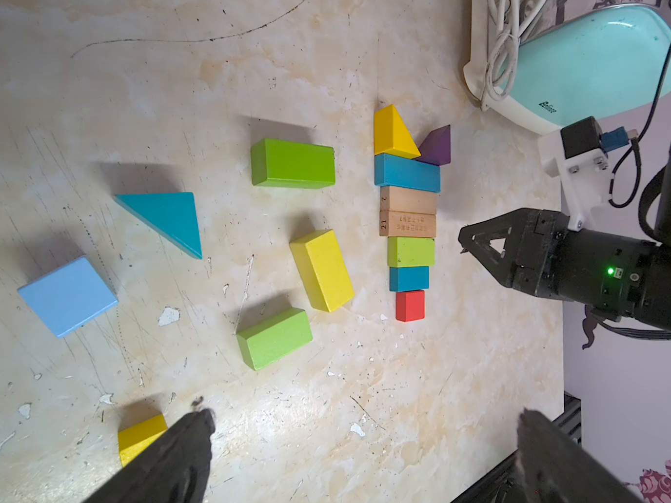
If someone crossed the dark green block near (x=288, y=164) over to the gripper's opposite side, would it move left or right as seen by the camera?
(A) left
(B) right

B

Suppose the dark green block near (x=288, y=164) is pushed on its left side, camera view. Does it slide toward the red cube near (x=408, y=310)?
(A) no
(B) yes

B

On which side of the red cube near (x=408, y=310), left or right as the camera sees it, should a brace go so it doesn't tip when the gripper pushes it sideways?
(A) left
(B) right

B

